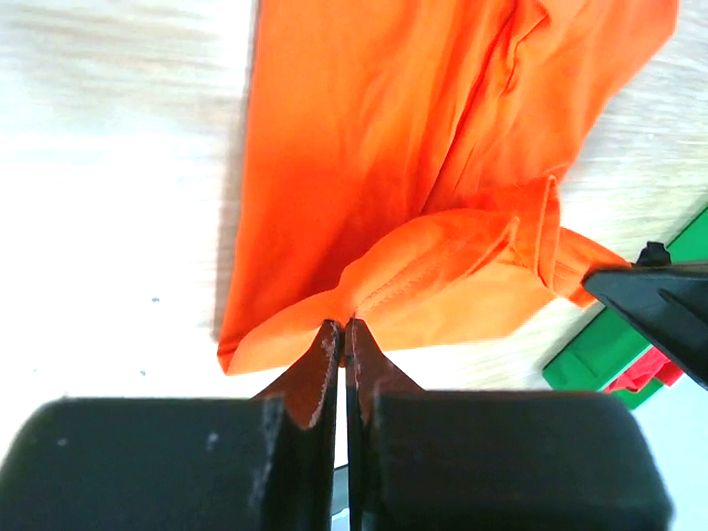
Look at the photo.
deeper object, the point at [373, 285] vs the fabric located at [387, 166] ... the fabric located at [387, 166]
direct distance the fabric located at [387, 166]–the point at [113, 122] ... 12 cm
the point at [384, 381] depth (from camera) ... 9 cm
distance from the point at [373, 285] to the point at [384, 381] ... 8 cm
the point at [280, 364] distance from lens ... 22 cm
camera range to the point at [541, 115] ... 24 cm
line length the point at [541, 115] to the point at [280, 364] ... 20 cm
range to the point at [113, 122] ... 16 cm
